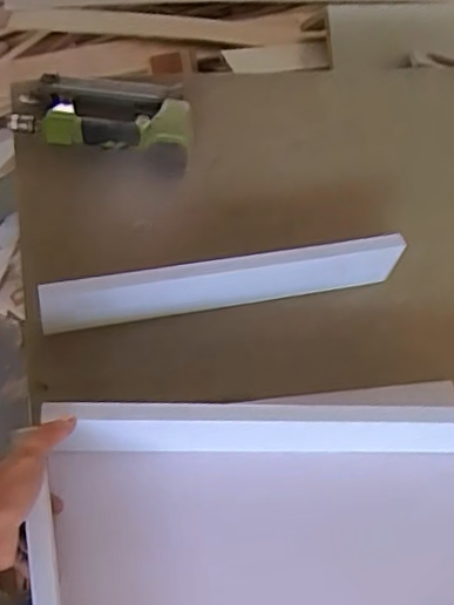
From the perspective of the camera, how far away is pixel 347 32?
144.3 centimetres

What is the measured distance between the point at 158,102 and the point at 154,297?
1.058ft

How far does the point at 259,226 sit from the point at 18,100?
1.279ft

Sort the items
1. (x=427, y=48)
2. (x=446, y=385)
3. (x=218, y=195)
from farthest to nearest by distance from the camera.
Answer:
(x=427, y=48) > (x=218, y=195) > (x=446, y=385)

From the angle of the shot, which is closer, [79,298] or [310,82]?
[79,298]

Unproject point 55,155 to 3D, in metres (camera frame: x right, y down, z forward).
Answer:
(-0.233, -0.199, 0.923)

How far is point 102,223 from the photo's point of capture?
876mm

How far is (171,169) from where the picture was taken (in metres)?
0.907

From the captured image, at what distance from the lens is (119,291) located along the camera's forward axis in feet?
2.401

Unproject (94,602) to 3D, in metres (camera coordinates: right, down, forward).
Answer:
(-0.121, 0.274, 0.604)

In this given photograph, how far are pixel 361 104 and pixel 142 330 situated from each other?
0.471 metres

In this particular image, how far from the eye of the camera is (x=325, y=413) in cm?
67.2

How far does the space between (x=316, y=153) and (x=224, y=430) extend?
0.458 m

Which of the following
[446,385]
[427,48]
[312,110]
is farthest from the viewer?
[427,48]

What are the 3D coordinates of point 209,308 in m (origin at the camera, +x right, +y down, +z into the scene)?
(-0.022, 0.008, 0.812)

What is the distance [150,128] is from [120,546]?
532 mm

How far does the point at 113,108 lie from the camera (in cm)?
92.3

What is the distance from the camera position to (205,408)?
65.7cm

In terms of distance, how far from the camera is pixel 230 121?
0.966 metres

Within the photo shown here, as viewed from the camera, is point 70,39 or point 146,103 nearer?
point 146,103

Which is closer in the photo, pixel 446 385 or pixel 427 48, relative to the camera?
pixel 446 385

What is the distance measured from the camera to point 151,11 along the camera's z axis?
5.184 feet

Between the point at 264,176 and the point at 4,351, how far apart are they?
864 mm
